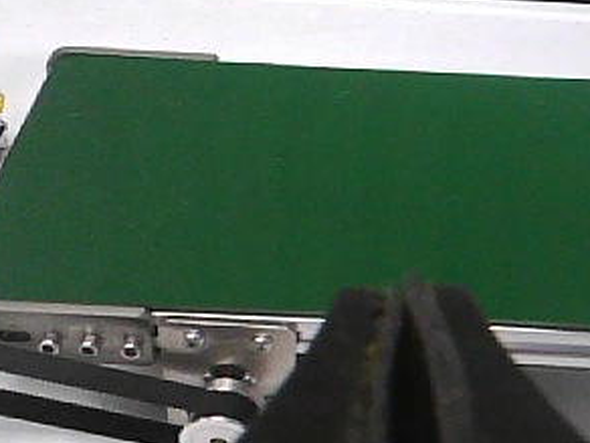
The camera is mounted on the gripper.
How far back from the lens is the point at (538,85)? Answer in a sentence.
Relative to the camera, the point at (538,85) sits at a depth of 0.458 m.
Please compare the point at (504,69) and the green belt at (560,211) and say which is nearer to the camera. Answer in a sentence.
Between the point at (504,69) and the green belt at (560,211), the one that comes first in depth is the green belt at (560,211).
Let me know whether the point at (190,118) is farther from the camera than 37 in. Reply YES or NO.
NO
